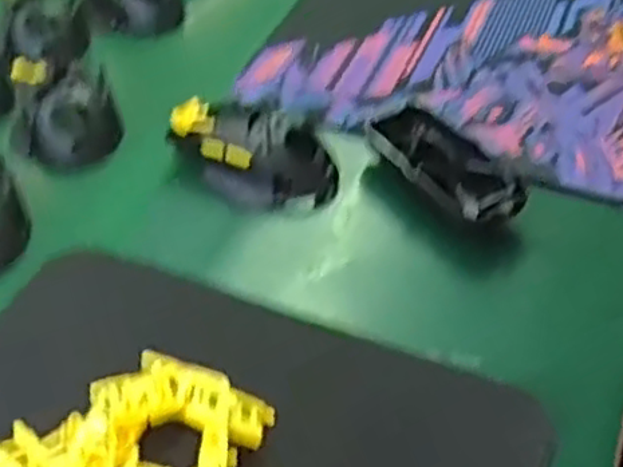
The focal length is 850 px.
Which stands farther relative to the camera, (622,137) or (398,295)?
(622,137)

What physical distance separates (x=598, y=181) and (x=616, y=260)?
0.221 ft

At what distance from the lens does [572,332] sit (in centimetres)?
47.2

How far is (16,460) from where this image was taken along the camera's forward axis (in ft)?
1.280

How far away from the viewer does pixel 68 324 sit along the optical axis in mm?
467

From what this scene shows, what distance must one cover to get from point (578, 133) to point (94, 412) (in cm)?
37.2

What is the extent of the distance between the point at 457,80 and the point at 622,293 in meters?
0.213

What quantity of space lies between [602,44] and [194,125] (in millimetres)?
322

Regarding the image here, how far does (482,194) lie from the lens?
20.54 inches

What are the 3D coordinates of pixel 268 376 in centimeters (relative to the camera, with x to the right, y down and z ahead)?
(-2.3, 7.8, 45.6)

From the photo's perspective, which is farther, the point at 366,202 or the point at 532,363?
the point at 366,202

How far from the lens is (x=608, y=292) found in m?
0.483

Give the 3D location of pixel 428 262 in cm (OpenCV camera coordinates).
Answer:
(7.1, 1.8, 51.1)

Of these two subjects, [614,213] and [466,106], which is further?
[466,106]

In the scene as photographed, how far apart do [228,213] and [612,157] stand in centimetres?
25.8

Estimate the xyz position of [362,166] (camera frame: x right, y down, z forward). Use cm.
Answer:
(3.3, -4.4, 55.3)

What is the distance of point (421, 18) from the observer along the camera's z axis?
2.218 feet

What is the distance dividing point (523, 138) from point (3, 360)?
1.164ft

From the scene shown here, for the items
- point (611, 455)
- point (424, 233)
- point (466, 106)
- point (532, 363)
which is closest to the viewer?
point (611, 455)

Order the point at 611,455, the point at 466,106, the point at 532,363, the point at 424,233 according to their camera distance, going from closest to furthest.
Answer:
the point at 611,455
the point at 532,363
the point at 424,233
the point at 466,106

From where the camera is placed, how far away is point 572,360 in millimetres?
459

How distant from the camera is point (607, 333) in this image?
18.36 inches

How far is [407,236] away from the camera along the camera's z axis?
20.56 inches
